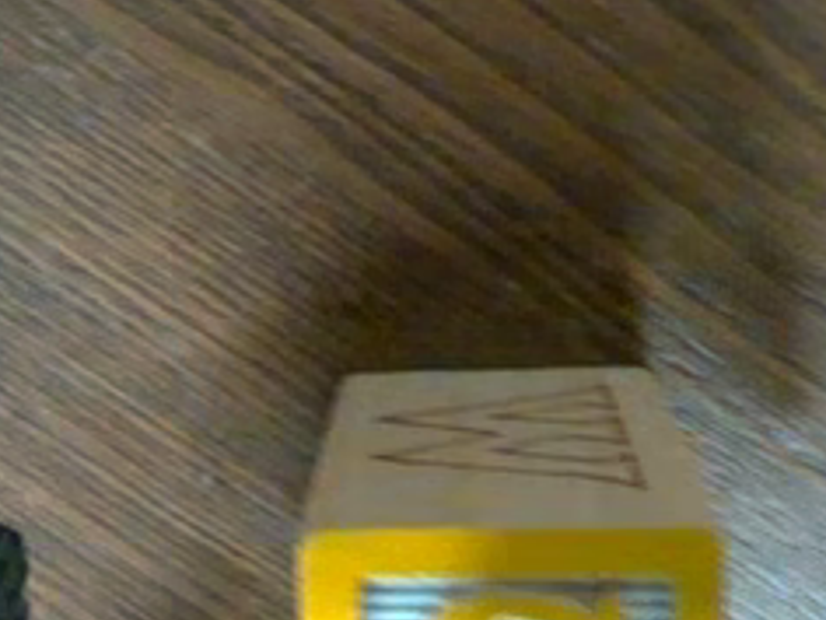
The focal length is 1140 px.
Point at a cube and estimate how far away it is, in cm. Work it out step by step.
Location: (509, 562)
Edges: (299, 581), (719, 581)
Span in pixels = 719 - 299 = 420 px
Real span ~ 3.0 cm
Depth = focal length * real span / span in pixels = 1140 * 3.0 / 420 = 8.1 cm
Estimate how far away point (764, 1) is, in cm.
10.6
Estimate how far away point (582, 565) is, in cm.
8.1
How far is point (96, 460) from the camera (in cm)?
11.7
